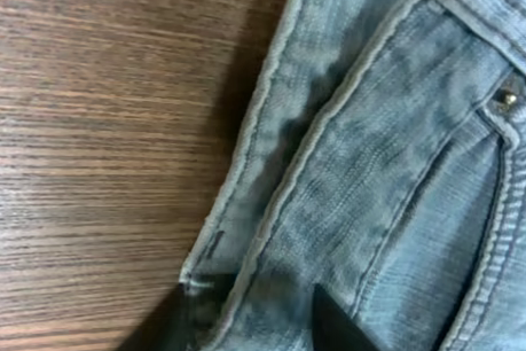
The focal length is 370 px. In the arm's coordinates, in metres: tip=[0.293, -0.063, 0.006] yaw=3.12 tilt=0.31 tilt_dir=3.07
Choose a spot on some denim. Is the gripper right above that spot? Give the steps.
Denim: pixel (418, 195)
Where the gripper would land: (240, 279)
Error right in the picture ≈ 0.059 m
Error up in the picture ≈ 0.013 m
Picture right, in the arm's axes = (cos(yaw), sin(yaw)) = (cos(3.12), sin(3.12)) = (-1.000, 0.022)
Picture up, in the arm's axes = (-sin(yaw), cos(yaw)) = (-0.022, -1.000)
Move = error right × picture right + error up × picture up = 0.059 × (-1.000, 0.022) + 0.013 × (-0.022, -1.000) = (-0.059, -0.012) m
Target = tip + move = (0.293, -0.063) + (-0.059, -0.012) = (0.234, -0.075) m
Distance to move = √((-0.059)² + (-0.012)²) = 0.060 m
Lined up (within 0.02 m)? 0.060 ≥ 0.02, so no
